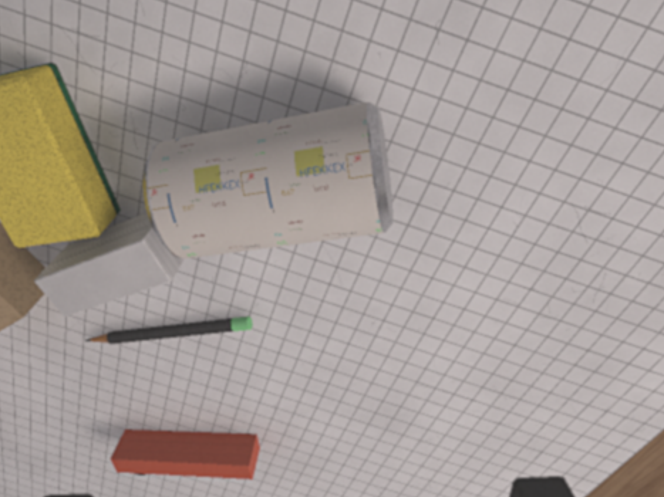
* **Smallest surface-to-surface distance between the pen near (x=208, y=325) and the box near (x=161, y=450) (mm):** 108
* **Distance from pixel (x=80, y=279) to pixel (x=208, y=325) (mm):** 97
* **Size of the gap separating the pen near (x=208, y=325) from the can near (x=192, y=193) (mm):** 78
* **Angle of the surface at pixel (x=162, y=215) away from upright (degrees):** 78
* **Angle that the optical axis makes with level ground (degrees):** 59
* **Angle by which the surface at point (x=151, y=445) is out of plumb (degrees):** 0
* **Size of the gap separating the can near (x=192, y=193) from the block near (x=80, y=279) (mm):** 14
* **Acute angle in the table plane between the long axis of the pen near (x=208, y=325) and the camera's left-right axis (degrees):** 12
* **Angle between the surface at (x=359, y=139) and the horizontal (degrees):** 48
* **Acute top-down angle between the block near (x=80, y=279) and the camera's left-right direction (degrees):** 23
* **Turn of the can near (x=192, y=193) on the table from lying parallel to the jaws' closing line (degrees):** 11
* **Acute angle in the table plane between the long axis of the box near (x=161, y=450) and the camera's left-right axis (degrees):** 5
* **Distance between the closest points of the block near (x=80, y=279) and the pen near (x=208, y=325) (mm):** 47
